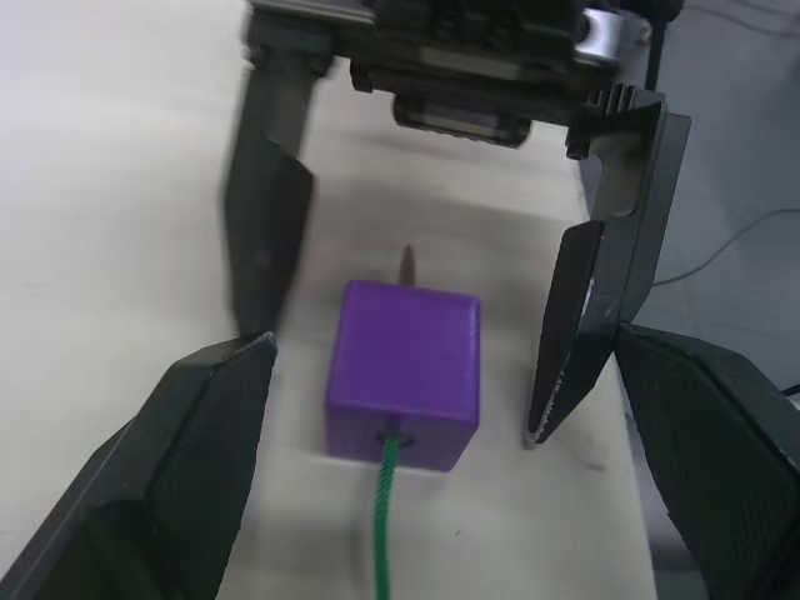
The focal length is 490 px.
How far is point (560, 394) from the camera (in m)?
0.104
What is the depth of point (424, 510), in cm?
10.6
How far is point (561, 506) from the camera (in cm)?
11.0
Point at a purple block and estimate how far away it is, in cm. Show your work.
Position in the image: (406, 355)
Edges: (332, 366), (479, 385)
Apparent size = sqrt((479 - 332)^2 + (385 - 366)^2) = 148 px
True size ≈ 2.9 cm
Distance from the camera = focal length * true size / apparent size = 490 * 2.9 / 148 = 9.6 cm
